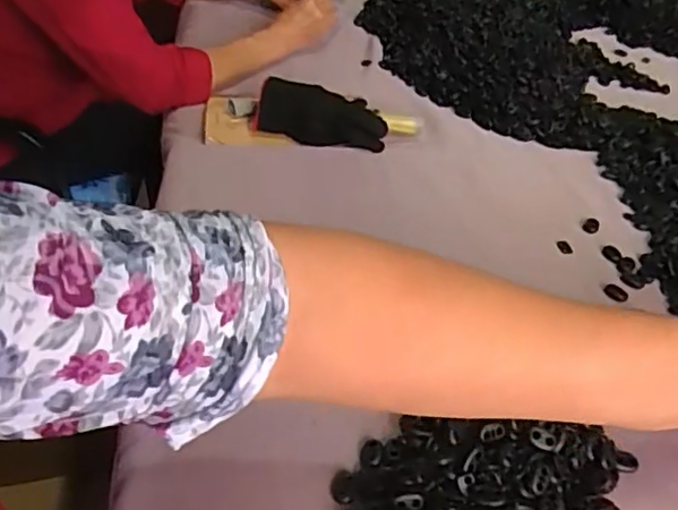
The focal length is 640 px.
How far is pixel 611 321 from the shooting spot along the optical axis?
32.3 cm

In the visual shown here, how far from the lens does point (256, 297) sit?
0.27m

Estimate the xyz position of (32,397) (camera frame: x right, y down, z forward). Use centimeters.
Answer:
(-10.6, 4.9, 22.2)

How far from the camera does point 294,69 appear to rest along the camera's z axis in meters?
0.97

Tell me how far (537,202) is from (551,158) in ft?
0.35

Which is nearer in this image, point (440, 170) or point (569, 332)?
point (569, 332)

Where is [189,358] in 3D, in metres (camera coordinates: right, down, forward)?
(-0.059, 0.041, 0.254)

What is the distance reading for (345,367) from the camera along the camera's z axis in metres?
0.29

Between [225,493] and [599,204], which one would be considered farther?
[599,204]

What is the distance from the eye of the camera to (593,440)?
1.534 ft

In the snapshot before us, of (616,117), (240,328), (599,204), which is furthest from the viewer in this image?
(616,117)

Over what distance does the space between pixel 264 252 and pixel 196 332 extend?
0.05 m

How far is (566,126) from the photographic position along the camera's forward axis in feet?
2.73

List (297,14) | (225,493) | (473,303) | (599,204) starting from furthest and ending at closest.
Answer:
1. (297,14)
2. (599,204)
3. (225,493)
4. (473,303)

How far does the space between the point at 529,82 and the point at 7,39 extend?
69.3 cm

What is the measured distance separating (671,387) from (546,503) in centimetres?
14.3

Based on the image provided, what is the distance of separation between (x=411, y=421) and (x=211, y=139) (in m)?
0.44

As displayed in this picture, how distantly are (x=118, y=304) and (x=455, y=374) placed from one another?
156 mm

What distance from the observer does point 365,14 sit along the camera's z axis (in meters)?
1.07

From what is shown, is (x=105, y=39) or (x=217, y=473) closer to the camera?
(x=217, y=473)

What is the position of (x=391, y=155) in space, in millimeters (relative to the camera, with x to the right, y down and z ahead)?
(63, -120, 775)

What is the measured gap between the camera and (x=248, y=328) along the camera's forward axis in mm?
268

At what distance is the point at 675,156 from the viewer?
753mm
